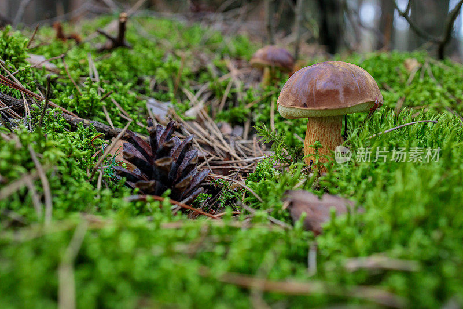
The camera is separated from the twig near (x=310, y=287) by 12.1 cm.
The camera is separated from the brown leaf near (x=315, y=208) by 16.2 cm.
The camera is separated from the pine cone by 18.1 cm.
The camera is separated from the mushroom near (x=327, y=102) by 18.5 cm.
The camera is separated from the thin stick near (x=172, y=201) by 17.4 cm.
